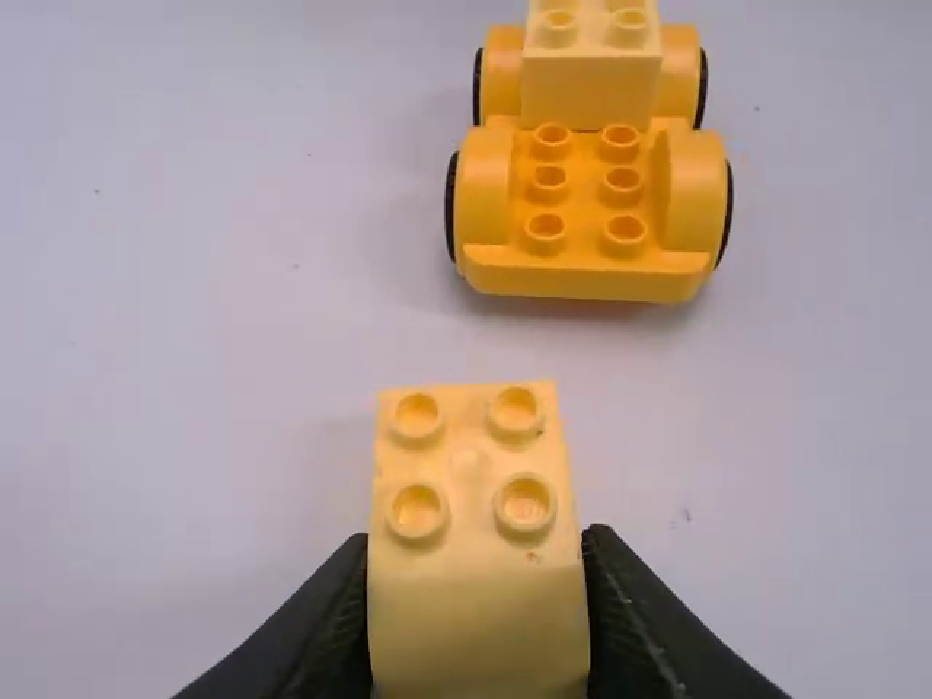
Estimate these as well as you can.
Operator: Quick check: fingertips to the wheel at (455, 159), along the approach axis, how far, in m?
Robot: Around 0.064 meters forward.
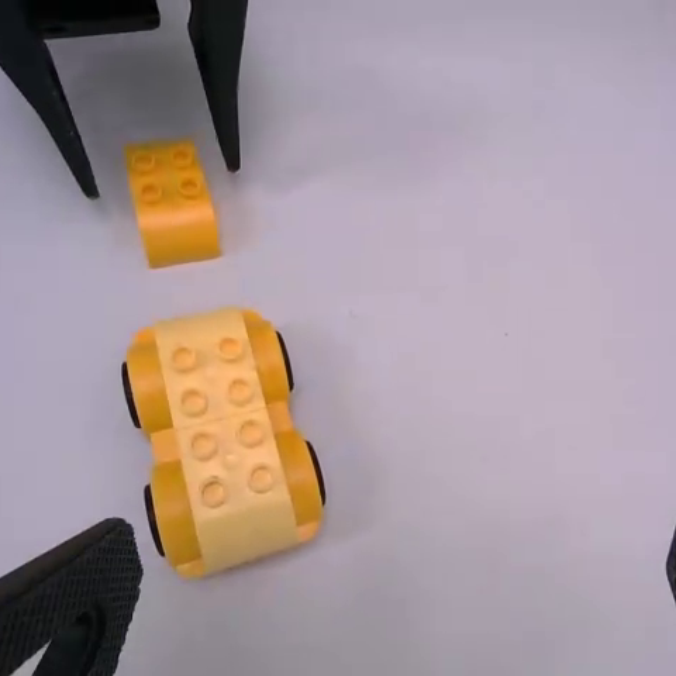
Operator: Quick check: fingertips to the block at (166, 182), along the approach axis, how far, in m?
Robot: Around 0.173 meters forward.
